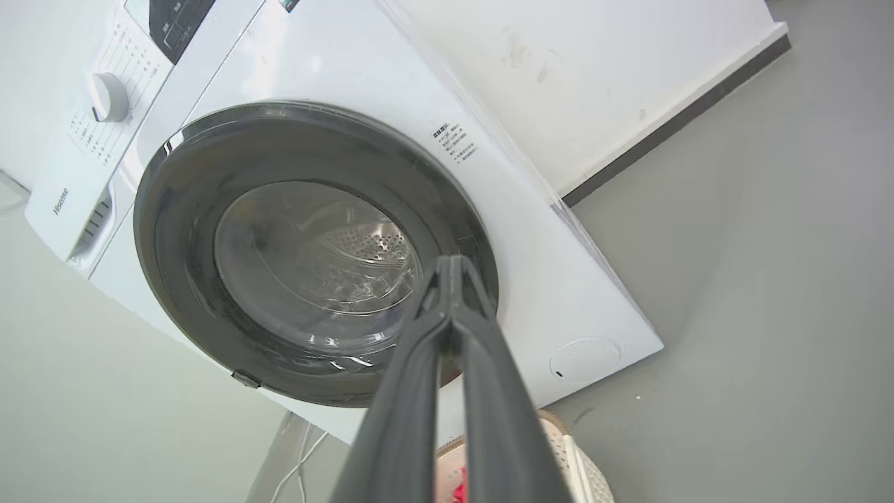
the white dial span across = 3.9 centimetres
